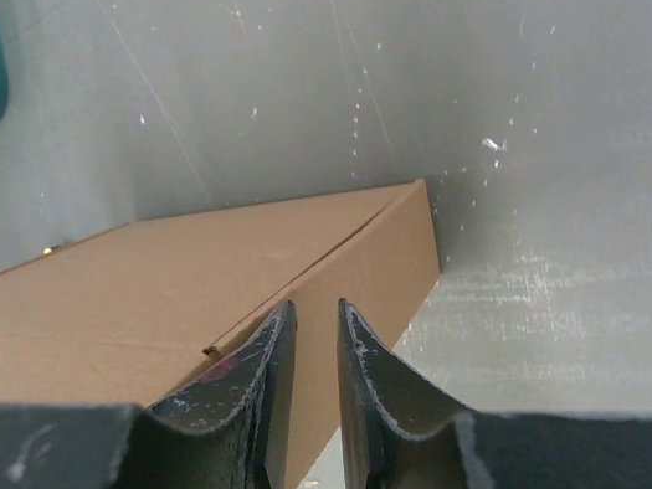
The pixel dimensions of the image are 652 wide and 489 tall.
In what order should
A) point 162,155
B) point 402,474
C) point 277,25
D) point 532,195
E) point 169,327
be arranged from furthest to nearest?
point 162,155 → point 277,25 → point 532,195 → point 169,327 → point 402,474

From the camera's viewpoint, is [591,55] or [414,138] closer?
[591,55]

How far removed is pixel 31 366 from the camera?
0.523 feet

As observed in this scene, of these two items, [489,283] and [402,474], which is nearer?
[402,474]

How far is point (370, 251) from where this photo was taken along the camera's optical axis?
8.54 inches

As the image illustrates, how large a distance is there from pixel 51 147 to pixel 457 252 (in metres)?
0.392

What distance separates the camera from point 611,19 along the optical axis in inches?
8.84

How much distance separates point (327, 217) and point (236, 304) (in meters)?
0.099

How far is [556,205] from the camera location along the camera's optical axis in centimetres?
25.3

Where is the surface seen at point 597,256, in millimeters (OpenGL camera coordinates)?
(140, -6, -248)

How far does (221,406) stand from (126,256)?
0.773 ft

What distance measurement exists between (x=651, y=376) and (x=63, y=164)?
48.4cm

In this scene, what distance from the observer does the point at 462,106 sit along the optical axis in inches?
10.47

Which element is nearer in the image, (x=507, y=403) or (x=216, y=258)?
(x=216, y=258)

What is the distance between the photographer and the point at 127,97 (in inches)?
15.53

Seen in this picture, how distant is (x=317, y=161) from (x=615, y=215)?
0.174m

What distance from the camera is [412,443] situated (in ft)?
0.135

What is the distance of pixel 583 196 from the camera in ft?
0.806

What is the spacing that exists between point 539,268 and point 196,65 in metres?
0.269

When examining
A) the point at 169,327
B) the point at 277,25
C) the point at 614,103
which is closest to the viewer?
the point at 169,327

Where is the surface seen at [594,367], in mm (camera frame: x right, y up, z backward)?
(145, -67, -259)

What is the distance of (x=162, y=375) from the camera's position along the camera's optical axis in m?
0.131

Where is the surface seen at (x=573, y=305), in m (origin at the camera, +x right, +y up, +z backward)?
(0.132, -0.033, -0.258)
